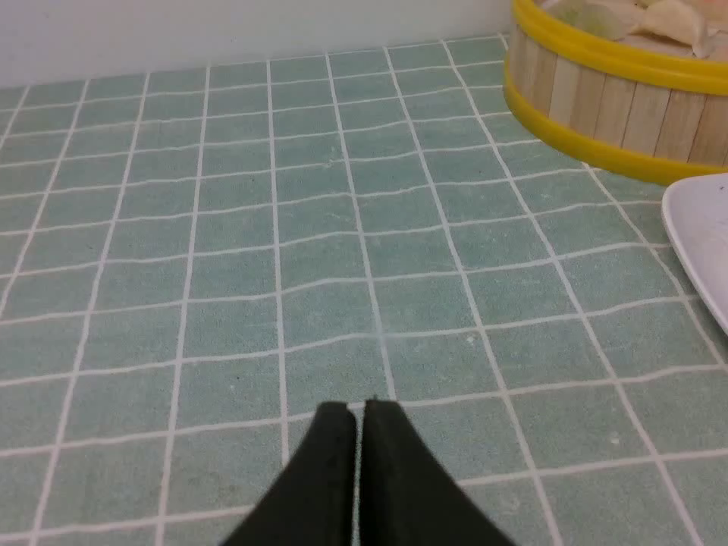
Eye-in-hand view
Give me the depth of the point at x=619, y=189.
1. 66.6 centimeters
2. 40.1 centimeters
2
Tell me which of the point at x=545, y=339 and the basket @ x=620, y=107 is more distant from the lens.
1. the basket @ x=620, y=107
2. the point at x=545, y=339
1
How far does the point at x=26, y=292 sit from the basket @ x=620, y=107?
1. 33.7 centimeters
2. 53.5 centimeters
1
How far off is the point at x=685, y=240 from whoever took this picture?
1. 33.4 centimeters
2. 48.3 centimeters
1
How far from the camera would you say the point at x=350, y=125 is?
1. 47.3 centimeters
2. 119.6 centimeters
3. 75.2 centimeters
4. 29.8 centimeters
1
